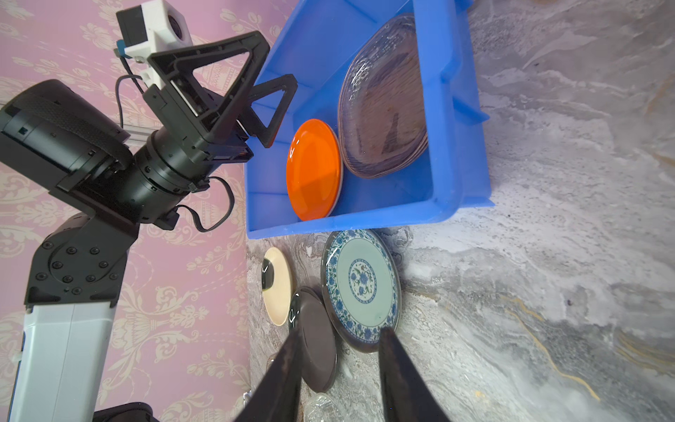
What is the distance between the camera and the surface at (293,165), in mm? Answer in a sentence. The depth of the surface at (293,165) is 427 mm.
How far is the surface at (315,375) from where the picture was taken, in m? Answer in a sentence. Measured from the camera, the surface at (315,375) is 0.386 m away.
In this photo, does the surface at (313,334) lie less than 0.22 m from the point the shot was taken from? No.
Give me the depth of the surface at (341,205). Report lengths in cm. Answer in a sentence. In camera coordinates, the surface at (341,205) has a depth of 35.2 cm.
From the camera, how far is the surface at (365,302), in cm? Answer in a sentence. From the lens, the surface at (365,302) is about 31.2 cm away.
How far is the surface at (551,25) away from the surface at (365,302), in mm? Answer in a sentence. Between the surface at (551,25) and the surface at (365,302), the distance is 302 mm.
